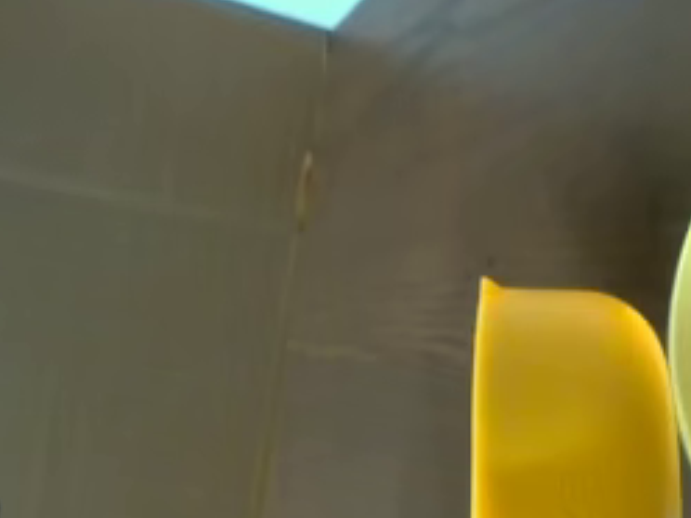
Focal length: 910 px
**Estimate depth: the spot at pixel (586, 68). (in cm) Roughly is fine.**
47 centimeters

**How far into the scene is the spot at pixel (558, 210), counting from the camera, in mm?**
474 millimeters

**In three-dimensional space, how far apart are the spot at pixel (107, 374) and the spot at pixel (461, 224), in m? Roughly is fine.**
0.46 meters

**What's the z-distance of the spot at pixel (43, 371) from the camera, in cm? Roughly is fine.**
89 centimeters

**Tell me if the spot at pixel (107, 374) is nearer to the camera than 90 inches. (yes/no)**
yes

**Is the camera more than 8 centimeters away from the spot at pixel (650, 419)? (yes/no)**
yes

